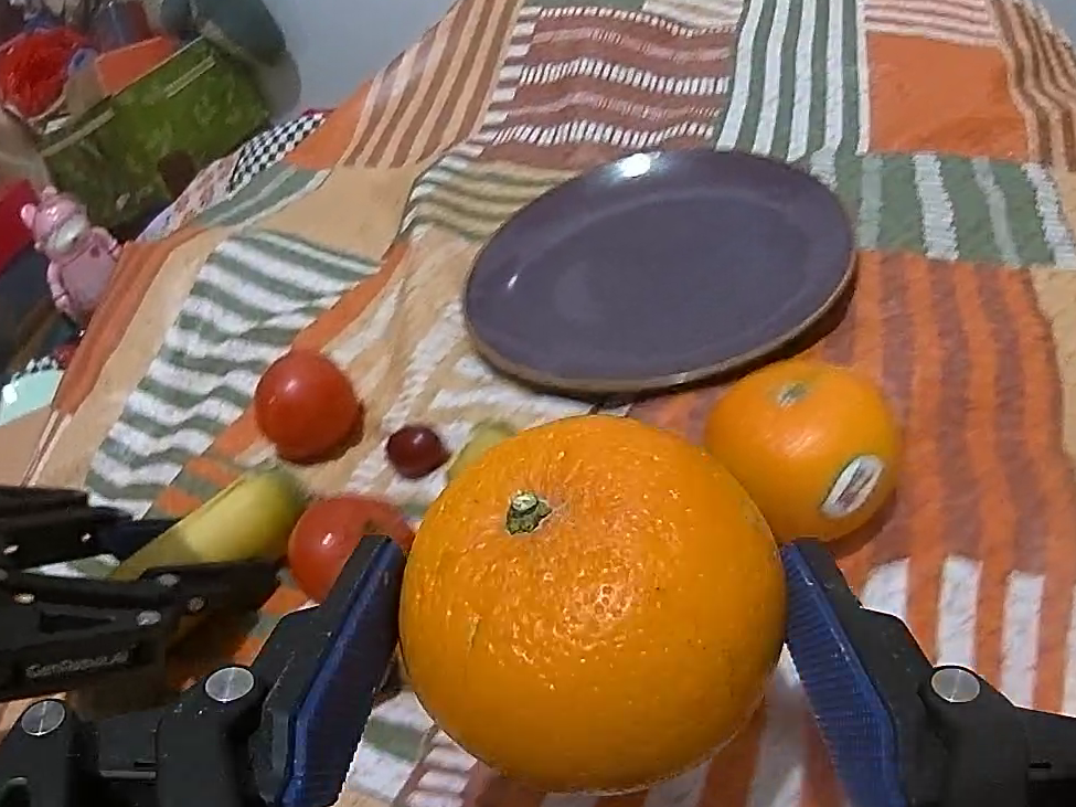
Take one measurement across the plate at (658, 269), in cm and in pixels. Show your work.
Actual size: about 18.9 cm
Opposite edges: (468, 324), (846, 216)
Apparent size = sqrt((846 - 468)^2 + (324 - 216)^2) = 393 px
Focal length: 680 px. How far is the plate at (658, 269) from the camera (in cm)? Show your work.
Depth = focal length * actual size / apparent size = 680 * 18.9 / 393 = 32.7 cm
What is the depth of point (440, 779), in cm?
15.7
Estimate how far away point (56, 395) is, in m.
0.371
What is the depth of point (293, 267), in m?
0.421
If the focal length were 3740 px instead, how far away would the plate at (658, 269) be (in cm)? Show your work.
Depth = focal length * actual size / apparent size = 3740 * 18.9 / 393 = 179.9 cm
